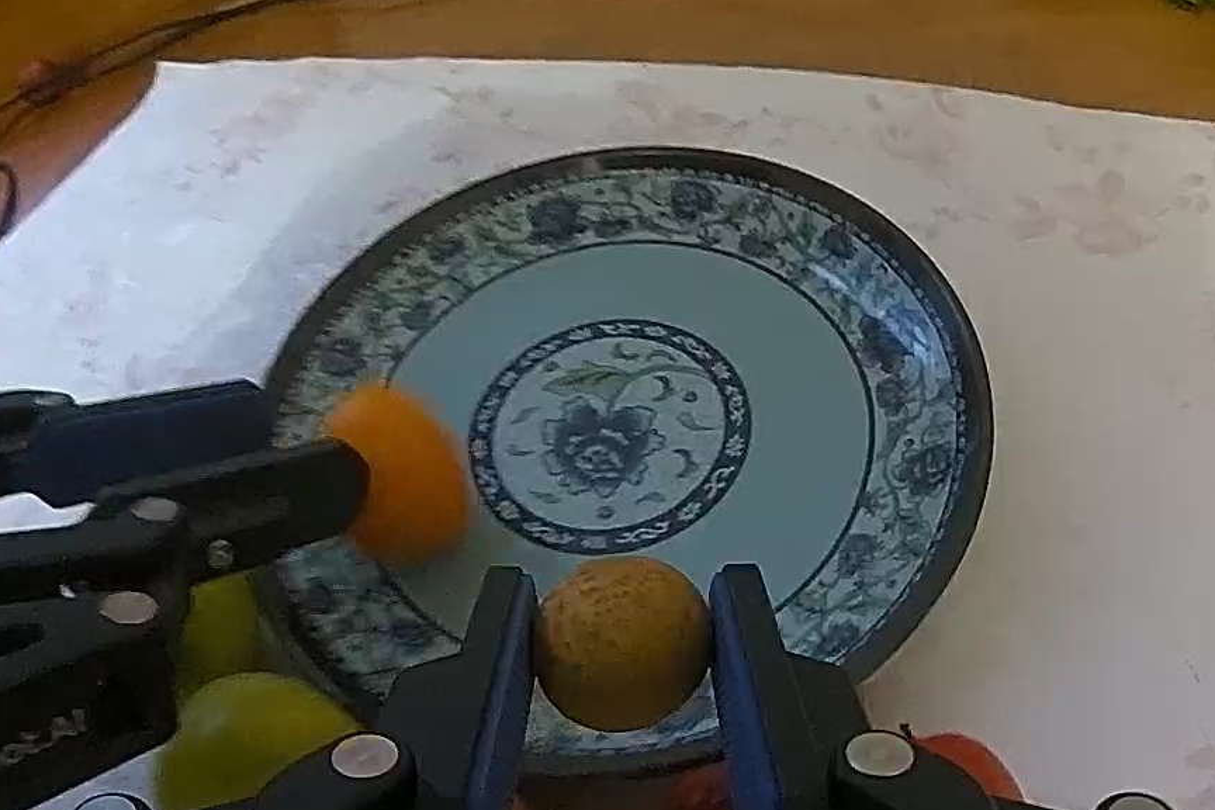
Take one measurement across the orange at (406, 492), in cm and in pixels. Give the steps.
True span ≈ 4.0 cm
Endpoints: (375, 381), (425, 561)
Span in the image = sqrt((425 - 375)^2 + (561 - 381)^2) = 187 px
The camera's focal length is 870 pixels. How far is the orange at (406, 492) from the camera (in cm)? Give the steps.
Distance from the camera = focal length * true span / span in the image = 870 * 4.0 / 187 = 18.6 cm
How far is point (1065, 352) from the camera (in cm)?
20.0
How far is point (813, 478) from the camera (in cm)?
18.8
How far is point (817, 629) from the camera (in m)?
0.160
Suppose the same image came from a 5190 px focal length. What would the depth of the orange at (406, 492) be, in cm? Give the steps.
Distance from the camera = focal length * true span / span in the image = 5190 * 4.0 / 187 = 111.0 cm
